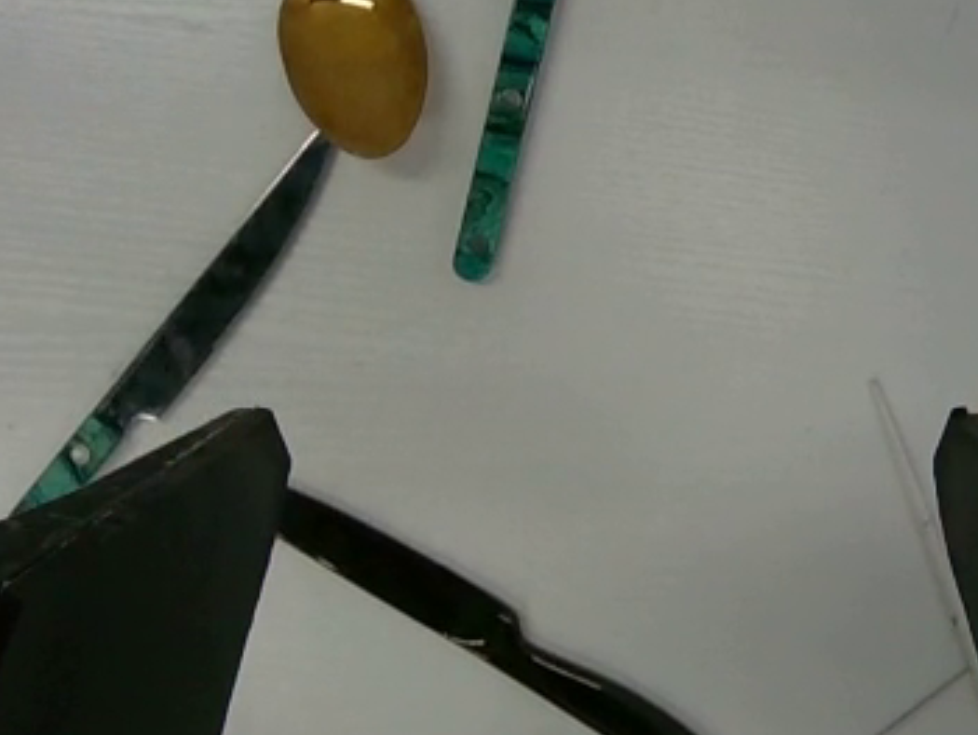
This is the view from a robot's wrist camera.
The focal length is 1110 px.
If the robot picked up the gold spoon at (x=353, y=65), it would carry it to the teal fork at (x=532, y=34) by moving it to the right in the frame.
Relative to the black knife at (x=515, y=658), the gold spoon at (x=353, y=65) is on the left in the image.
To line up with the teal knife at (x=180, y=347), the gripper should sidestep left.
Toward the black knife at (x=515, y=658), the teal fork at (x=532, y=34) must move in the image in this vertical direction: down.
